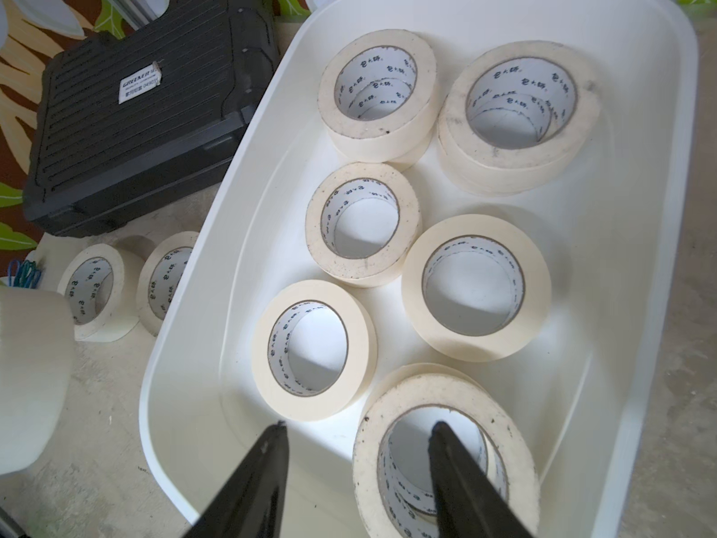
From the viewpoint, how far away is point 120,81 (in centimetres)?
39.6

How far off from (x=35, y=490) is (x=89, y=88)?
485mm

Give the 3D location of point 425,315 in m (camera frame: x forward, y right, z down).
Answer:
(0.255, 0.056, 0.036)

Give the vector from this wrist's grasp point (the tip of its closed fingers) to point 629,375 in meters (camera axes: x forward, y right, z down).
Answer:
(0.075, 0.152, 0.004)

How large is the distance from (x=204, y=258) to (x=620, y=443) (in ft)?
1.03

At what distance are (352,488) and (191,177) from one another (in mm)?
360

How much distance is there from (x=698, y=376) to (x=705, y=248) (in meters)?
0.10

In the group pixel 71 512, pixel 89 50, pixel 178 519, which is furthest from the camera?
pixel 89 50

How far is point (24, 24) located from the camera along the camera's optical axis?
0.45 metres

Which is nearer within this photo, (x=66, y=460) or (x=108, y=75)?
(x=66, y=460)

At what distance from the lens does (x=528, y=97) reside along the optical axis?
11.66 inches

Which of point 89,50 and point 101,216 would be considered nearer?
point 101,216

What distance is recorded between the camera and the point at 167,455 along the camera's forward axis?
235 millimetres

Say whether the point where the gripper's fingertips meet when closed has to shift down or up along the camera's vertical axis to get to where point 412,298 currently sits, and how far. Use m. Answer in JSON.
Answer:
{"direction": "up", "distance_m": 0.027}

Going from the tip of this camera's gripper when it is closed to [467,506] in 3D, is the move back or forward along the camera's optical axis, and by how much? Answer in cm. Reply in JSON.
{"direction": "back", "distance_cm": 3.1}

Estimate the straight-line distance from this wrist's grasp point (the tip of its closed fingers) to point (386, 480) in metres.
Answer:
0.15

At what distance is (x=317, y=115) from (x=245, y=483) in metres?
0.36

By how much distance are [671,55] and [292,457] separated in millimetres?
418

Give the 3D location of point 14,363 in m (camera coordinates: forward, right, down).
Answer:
(0.179, -0.208, 0.054)

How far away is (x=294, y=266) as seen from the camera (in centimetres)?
33.9

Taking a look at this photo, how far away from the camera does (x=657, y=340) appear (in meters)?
0.17

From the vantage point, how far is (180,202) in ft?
1.36

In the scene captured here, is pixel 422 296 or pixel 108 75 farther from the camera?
pixel 108 75

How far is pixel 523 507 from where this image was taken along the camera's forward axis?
178 millimetres

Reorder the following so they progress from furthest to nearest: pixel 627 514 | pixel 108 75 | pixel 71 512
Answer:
pixel 108 75 > pixel 71 512 > pixel 627 514

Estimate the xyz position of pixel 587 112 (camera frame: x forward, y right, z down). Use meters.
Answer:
(0.228, 0.171, -0.109)

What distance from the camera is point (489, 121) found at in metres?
0.32
